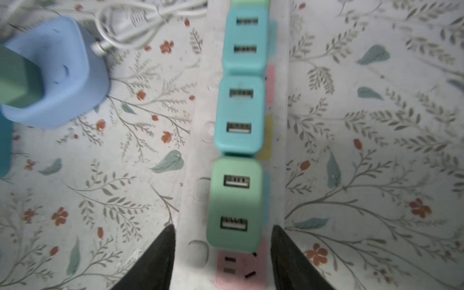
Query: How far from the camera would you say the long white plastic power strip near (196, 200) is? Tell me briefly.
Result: Roughly 12.3cm.
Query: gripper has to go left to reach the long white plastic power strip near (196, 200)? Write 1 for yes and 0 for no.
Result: 1
